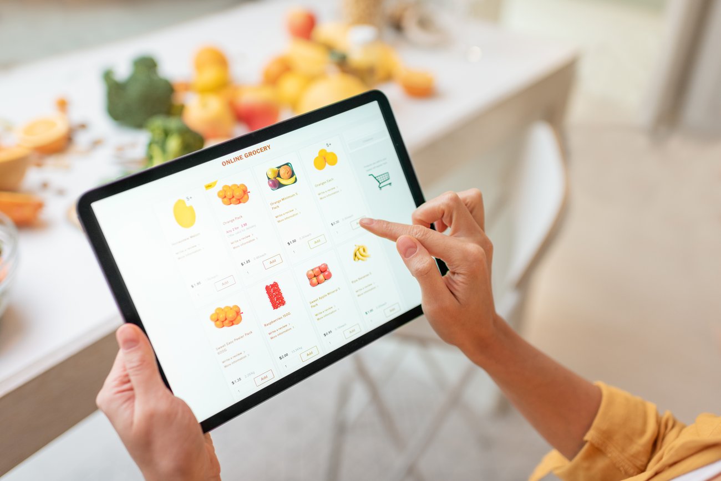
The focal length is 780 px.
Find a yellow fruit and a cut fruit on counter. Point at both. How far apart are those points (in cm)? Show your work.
Yellow fruit: at (329, 91), depth ≈ 112.6 cm
Cut fruit on counter: at (45, 134), depth ≈ 112.9 cm
Difference across the image ≈ 41.6 cm
Depth difference = 112.9 − 112.6 = 0.3 cm
Distance = √(difference across the image² + depth difference²) = √(41.6² + 0.3²) = 41.6 cm
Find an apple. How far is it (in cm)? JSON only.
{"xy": [256, 106], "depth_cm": 115.0}
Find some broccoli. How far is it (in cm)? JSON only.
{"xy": [138, 93], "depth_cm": 114.7}
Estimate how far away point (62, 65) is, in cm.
133.4
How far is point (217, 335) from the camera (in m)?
0.782
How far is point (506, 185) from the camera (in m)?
1.402
